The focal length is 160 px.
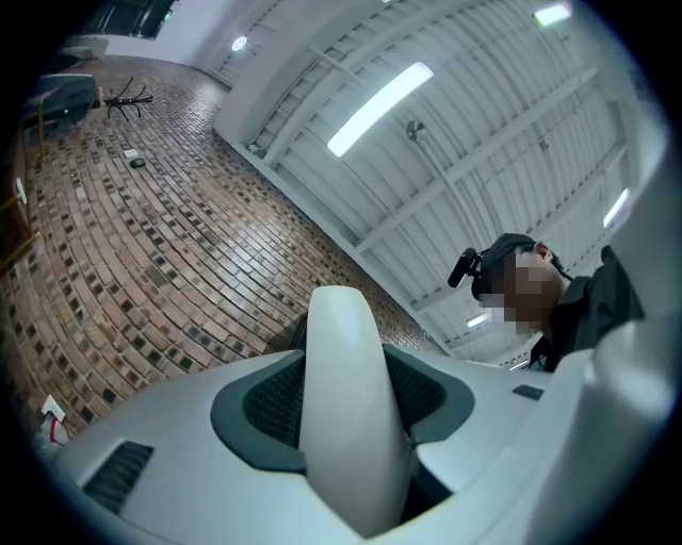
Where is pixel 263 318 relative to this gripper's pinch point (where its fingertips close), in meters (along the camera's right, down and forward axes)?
(-0.422, 0.196, 0.664)

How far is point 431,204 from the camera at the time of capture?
1736 mm

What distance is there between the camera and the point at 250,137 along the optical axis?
1466mm

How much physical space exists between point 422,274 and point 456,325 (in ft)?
5.191

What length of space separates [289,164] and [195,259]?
1.711m

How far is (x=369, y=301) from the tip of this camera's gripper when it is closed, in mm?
1569

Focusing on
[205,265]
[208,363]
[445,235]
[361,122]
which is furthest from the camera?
[445,235]

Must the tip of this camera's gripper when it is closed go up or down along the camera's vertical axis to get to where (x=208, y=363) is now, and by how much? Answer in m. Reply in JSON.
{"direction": "down", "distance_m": 0.317}

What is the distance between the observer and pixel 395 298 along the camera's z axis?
86.47 inches

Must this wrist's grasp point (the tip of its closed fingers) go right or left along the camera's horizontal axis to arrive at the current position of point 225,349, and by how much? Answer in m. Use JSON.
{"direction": "left", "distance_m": 0.512}

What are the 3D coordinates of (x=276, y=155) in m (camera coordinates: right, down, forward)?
(-0.791, -1.372, 1.597)

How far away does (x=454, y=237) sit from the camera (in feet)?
6.240

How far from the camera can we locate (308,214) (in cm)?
168.1

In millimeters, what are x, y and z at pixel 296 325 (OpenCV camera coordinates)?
(-159, 185, 525)

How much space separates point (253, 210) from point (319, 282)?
2.519 ft

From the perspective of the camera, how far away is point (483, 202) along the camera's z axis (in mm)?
1572

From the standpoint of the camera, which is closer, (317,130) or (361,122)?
(361,122)

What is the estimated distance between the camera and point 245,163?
1.321m

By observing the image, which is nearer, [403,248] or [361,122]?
[361,122]

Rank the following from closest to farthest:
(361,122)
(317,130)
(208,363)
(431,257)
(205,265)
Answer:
1. (208,363)
2. (205,265)
3. (361,122)
4. (317,130)
5. (431,257)

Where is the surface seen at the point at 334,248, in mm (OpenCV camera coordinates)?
(-97, -240, 1693)

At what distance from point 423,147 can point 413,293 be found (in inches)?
82.21

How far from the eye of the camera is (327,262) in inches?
58.01

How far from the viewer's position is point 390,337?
1.554 m

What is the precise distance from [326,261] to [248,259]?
0.715 metres

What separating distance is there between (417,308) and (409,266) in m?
0.795

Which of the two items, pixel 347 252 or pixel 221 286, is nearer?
pixel 221 286
